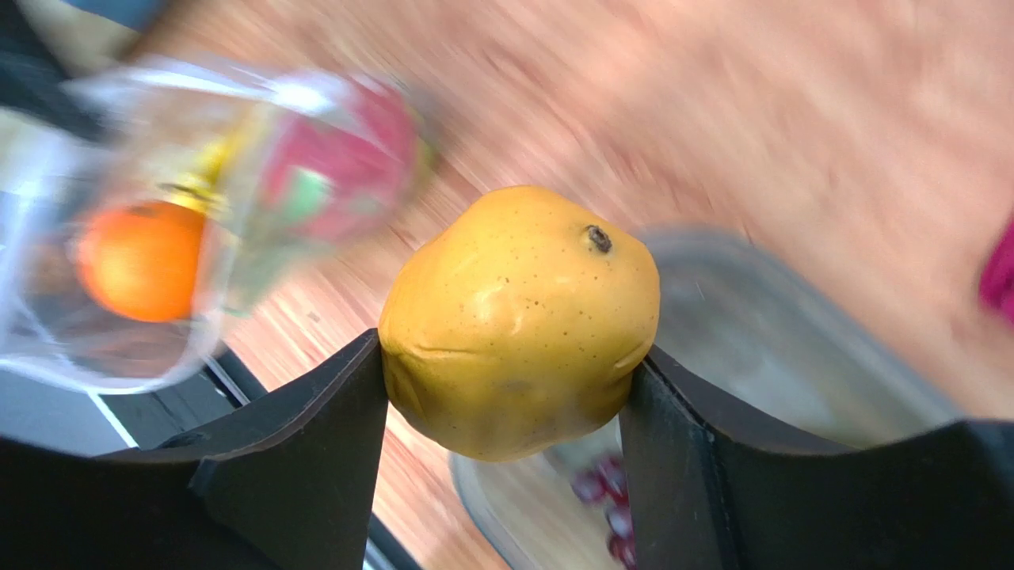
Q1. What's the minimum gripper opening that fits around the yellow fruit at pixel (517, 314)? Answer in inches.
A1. 2.4 in.

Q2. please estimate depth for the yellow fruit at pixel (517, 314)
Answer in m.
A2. 0.104 m.

